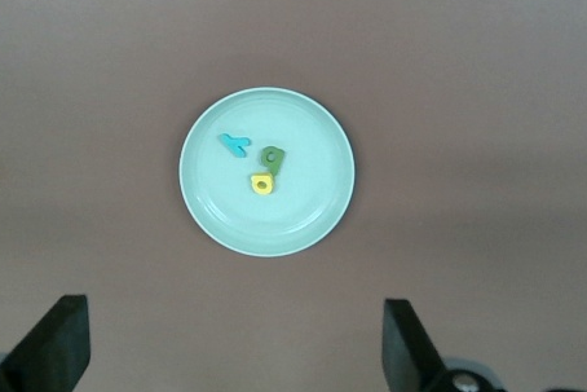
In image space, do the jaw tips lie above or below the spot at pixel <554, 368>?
Above.
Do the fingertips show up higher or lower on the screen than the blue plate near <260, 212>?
Lower.
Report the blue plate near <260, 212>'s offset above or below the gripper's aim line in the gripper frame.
Down by 9.1 centimeters.
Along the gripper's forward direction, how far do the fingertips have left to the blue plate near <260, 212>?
42.4 centimeters.
